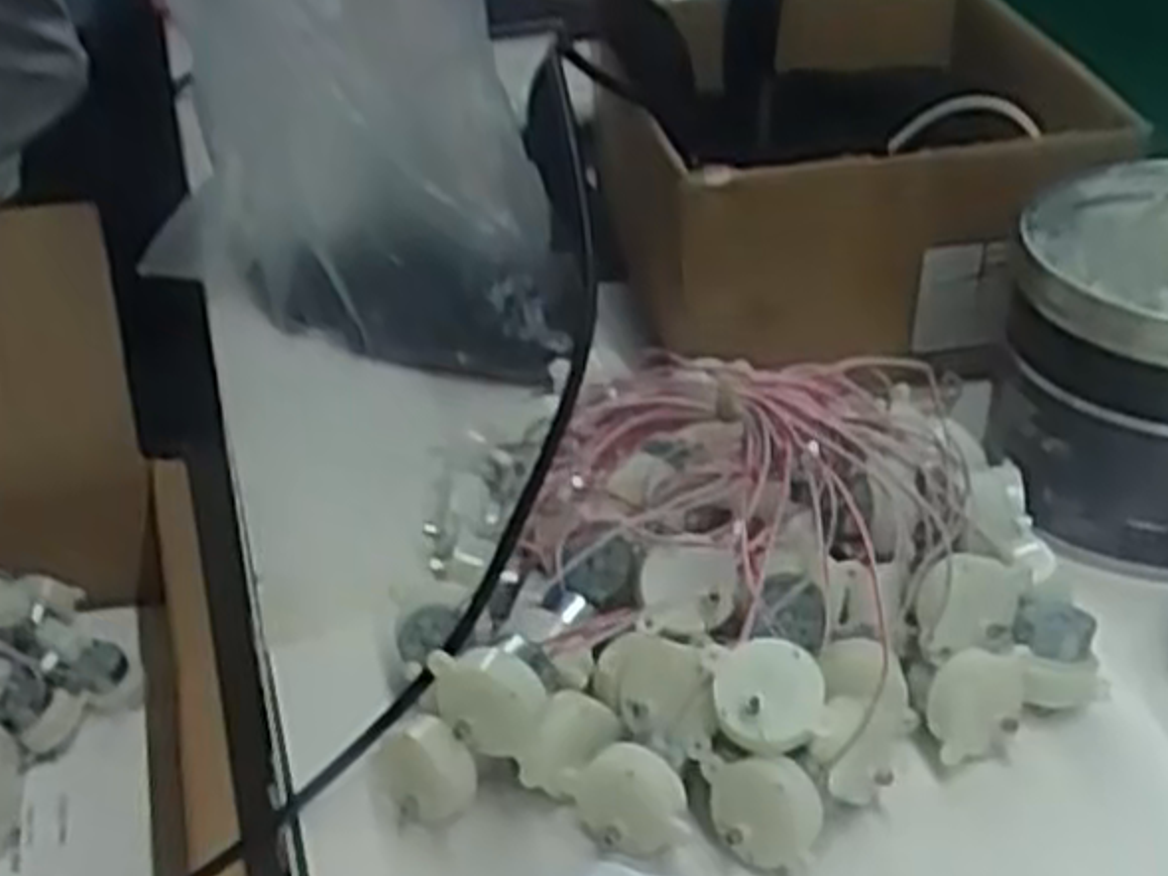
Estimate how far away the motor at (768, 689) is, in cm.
44.3
